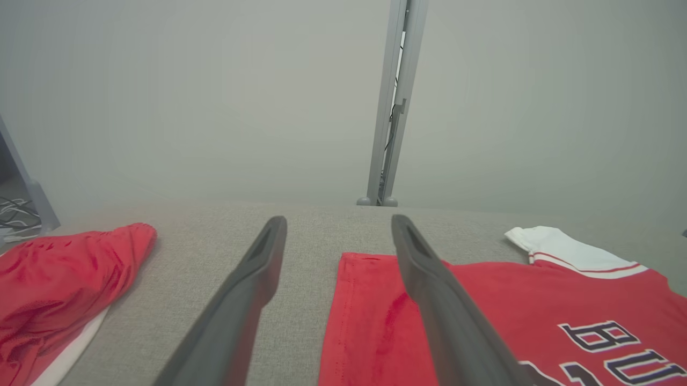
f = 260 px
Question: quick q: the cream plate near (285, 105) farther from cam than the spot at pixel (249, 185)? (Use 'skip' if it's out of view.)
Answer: skip

Question: Give me the range from the camera to the grey post near (394, 108). [cm]
(Use 'skip' if it's out of view.)
Answer: Approximately 62.5 centimetres

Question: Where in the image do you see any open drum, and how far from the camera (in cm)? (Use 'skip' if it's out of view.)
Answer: skip

